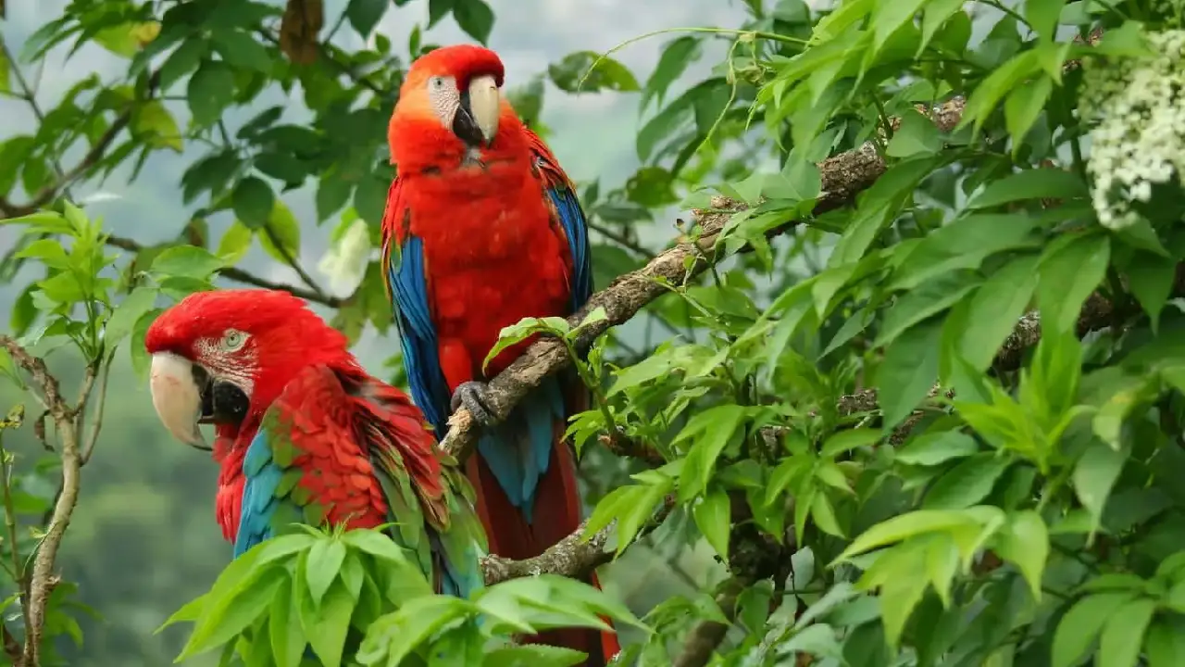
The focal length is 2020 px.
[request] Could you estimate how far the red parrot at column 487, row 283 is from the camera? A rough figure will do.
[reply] About 2.3 meters.
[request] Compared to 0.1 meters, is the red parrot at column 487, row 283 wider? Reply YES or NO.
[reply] YES.
